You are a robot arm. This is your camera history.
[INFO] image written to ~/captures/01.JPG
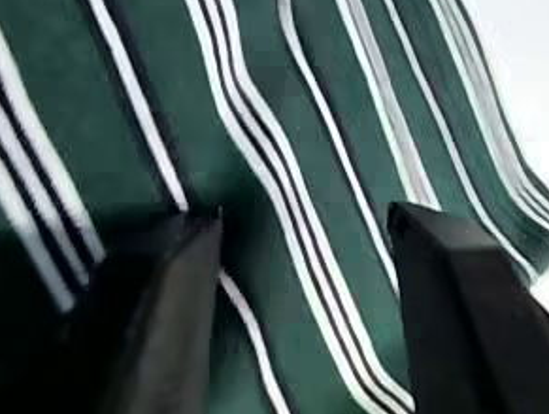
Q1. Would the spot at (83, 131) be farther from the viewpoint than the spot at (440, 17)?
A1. No.

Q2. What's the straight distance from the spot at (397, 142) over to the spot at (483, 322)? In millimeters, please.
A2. 87mm.

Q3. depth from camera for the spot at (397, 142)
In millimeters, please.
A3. 146mm.

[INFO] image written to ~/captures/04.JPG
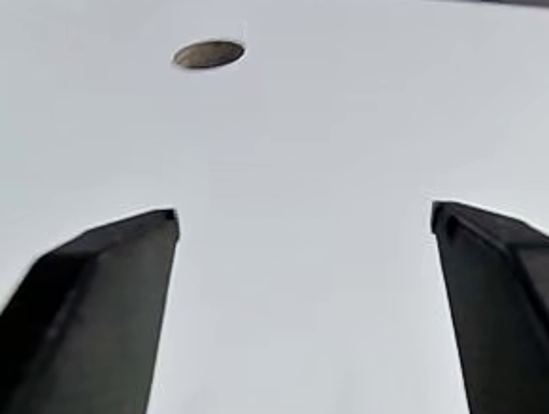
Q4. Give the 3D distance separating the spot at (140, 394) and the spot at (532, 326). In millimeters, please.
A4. 58mm.

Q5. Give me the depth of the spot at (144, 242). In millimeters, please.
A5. 90mm.

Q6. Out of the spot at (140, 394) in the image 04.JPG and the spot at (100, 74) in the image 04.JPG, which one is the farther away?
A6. The spot at (100, 74) in the image 04.JPG.

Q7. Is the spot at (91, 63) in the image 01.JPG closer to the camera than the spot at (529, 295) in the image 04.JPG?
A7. No.

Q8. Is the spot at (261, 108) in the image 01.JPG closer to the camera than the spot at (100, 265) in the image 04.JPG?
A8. No.

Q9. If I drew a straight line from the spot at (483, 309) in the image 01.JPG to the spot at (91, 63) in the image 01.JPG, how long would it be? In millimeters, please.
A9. 75mm.

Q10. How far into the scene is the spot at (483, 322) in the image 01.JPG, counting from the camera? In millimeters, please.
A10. 66mm.

